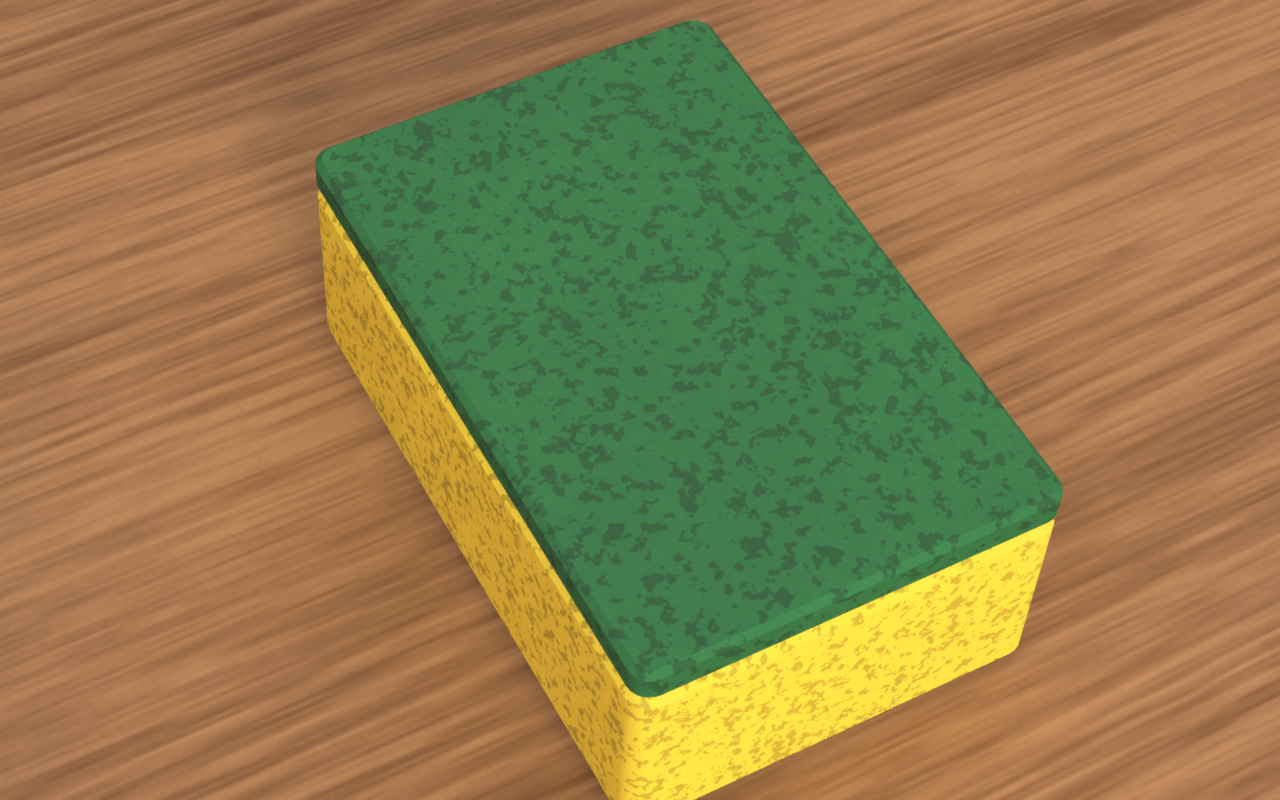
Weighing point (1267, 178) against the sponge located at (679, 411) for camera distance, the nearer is the sponge located at (679, 411).
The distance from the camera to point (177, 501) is 39.5 centimeters.
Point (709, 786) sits 36.6 centimeters from the camera.
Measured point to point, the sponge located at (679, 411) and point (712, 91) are 6.1 centimeters apart.
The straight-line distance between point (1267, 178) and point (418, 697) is 17.3 centimeters.
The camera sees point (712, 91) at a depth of 39.6 centimeters.
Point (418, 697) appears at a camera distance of 37.7 centimeters.
